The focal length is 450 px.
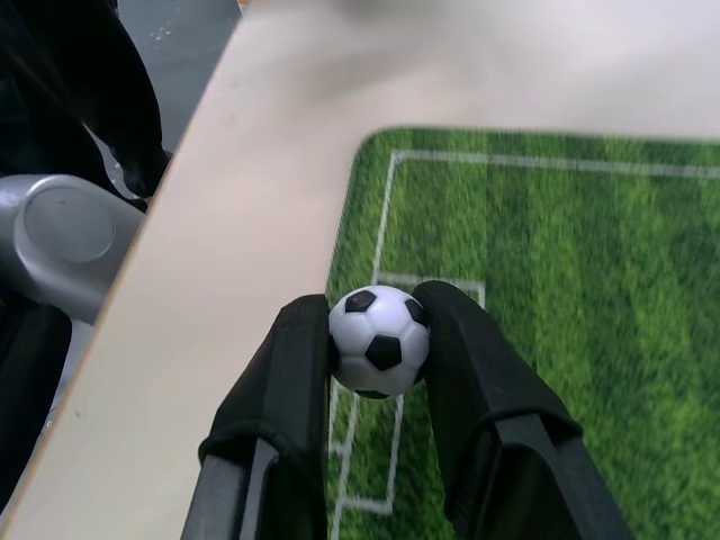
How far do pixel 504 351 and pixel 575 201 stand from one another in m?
0.090

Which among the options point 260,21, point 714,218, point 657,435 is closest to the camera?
point 657,435

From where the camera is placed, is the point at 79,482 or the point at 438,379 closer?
the point at 438,379

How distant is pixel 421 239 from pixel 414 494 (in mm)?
72

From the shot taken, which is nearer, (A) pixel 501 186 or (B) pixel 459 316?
(B) pixel 459 316

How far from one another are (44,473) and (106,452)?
0.014m

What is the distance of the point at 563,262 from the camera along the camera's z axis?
0.422 feet

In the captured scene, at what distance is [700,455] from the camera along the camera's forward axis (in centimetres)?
10.0

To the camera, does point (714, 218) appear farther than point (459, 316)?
Yes

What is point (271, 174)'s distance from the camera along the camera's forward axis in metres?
0.152

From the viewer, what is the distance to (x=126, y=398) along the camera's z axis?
0.386 feet

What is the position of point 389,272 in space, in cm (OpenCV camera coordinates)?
(1.1, 0.1, 13.3)

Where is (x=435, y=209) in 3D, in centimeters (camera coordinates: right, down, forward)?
(2.6, -1.9, 14.3)

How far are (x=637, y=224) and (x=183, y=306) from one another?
137 mm

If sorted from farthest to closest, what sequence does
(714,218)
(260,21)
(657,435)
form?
(260,21) → (714,218) → (657,435)

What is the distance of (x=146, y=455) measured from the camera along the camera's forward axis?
0.112 meters

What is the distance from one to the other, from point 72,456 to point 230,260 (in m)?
0.065

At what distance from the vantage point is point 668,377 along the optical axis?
0.110 m

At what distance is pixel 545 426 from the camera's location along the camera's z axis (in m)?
0.060

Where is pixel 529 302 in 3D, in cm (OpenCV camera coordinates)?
(4.9, 0.9, 12.4)

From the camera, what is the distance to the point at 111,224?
32.7cm

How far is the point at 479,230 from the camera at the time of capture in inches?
5.42

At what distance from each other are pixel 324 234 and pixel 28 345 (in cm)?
26.0
